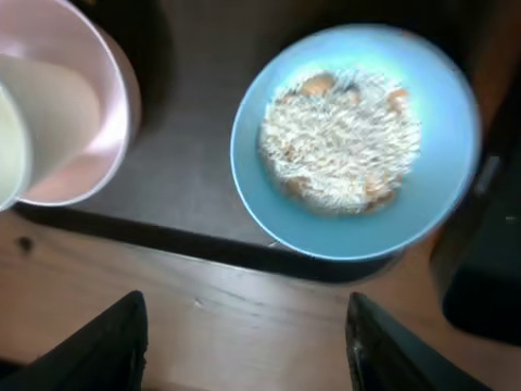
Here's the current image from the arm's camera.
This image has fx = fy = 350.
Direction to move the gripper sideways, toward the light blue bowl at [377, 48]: right.
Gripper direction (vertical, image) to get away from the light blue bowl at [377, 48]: down.
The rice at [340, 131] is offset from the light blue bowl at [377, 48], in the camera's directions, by 6 millimetres left, 33 millimetres down and 42 millimetres forward.
